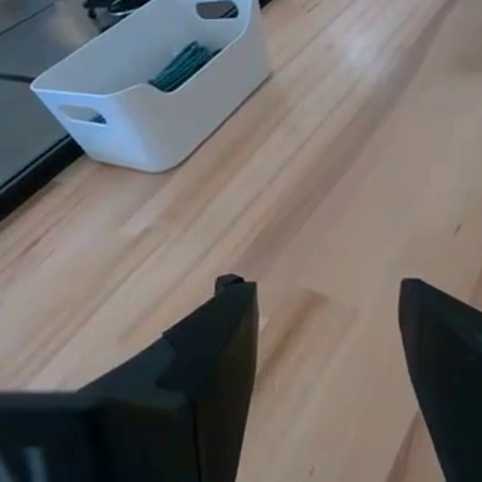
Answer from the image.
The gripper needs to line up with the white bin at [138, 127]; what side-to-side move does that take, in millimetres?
Left by 134 millimetres.
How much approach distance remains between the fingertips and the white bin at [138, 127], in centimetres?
28.6 centimetres.
